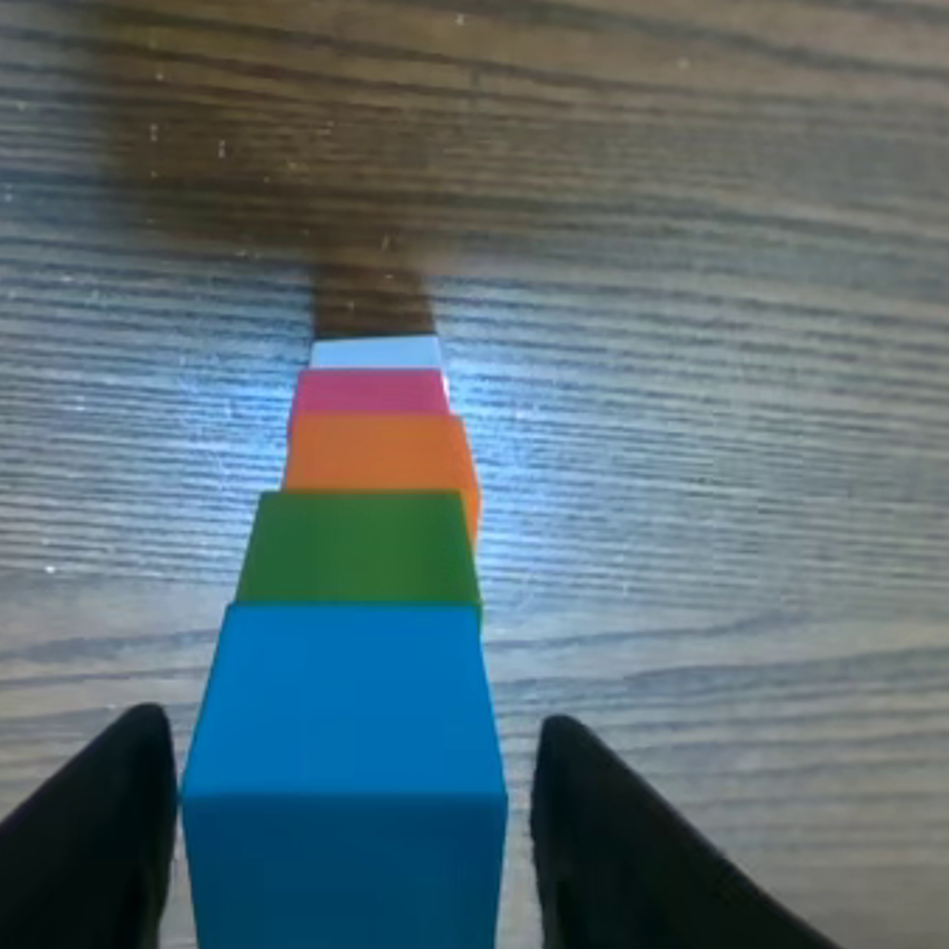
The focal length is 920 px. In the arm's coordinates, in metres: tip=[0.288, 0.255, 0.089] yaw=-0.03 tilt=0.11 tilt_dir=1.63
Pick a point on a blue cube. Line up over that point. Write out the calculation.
Blue cube: at (343, 773)
Spot straight below the gripper: (352, 757)
Gap right in the picture ≈ 0.000 m
Gap up in the picture ≈ 0.016 m
Picture right, in the arm's axes = (cos(yaw), sin(yaw)) = (cos(-0.03), sin(-0.03)) = (1.000, -0.030)
Picture up, in the arm's axes = (-sin(yaw), cos(yaw)) = (0.030, 1.000)
Move = gap right * picture right + gap up * picture up = 0.000 * (1.000, -0.030) + 0.016 * (0.030, 1.000) = (0.000, 0.016) m
Target = tip + move = (0.288, 0.255) + (0.000, 0.016) = (0.288, 0.271) m
Length of the move = sqrt(0.000^2 + 0.016^2) = 0.016 m
Lined up before the move (within 0.02 m)? 0.016 < 0.02, so yes
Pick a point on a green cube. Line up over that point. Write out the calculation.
Green cube: at (343, 548)
Spot straight below the gripper: (352, 757)
Gap right in the picture ≈ -0.002 m
Gap up in the picture ≈ 0.021 m
Picture right, in the arm's axes = (cos(yaw), sin(yaw)) = (cos(-0.03), sin(-0.03)) = (1.000, -0.030)
Picture up, in the arm's axes = (-sin(yaw), cos(yaw)) = (0.030, 1.000)
Move = gap right * picture right + gap up * picture up = -0.002 * (1.000, -0.030) + 0.021 * (0.030, 1.000) = (-0.001, 0.021) m
Target = tip + move = (0.288, 0.255) + (-0.001, 0.021) = (0.287, 0.276) m
Length of the move = sqrt((-0.001)^2 + 0.021^2) = 0.021 m
Lined up before the move (within 0.02 m)? 0.021 >= 0.02, so no
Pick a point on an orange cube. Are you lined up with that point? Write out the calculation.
Orange cube: at (357, 450)
Spot straight below the gripper: (352, 757)
Gap right in the picture ≈ -0.001 m
Gap up in the picture ≈ 0.023 m
Picture right, in the arm's axes = (cos(yaw), sin(yaw)) = (cos(-0.03), sin(-0.03)) = (1.000, -0.030)
Picture up, in the arm's axes = (-sin(yaw), cos(yaw)) = (0.030, 1.000)
Move = gap right * picture right + gap up * picture up = -0.001 * (1.000, -0.030) + 0.023 * (0.030, 1.000) = (0.000, 0.023) m
Target = tip + move = (0.288, 0.255) + (0.000, 0.023) = (0.288, 0.278) m
Length of the move = sqrt(0.000^2 + 0.023^2) = 0.023 m
Lined up (within 0.02 m)? 0.023 >= 0.02, so no
